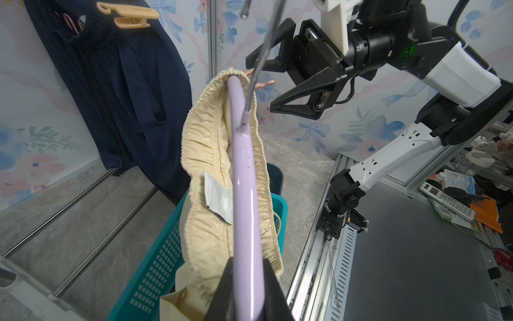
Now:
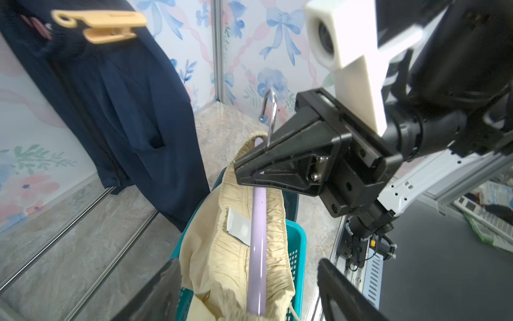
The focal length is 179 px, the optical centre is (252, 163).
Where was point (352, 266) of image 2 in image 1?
[329, 237]
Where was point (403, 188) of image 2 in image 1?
[370, 164]
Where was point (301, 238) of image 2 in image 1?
[283, 207]
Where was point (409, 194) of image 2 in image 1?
[373, 169]
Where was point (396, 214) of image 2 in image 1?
[361, 186]
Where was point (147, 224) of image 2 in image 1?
[146, 200]
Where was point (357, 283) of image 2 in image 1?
[333, 250]
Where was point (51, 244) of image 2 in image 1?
[58, 215]
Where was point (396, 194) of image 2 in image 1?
[363, 169]
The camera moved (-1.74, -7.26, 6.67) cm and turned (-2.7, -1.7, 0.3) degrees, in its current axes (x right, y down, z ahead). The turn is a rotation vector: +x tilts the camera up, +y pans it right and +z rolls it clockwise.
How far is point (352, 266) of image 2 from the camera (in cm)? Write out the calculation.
Same point in image 1: (329, 237)
Lens distortion: small, but non-square pixels can throw off triangulation
Depth by eye ≈ 47.5 cm
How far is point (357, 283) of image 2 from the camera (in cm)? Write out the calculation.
Same point in image 1: (333, 250)
Lens distortion: small, but non-square pixels can throw off triangulation
Depth by eye ≈ 45.2 cm
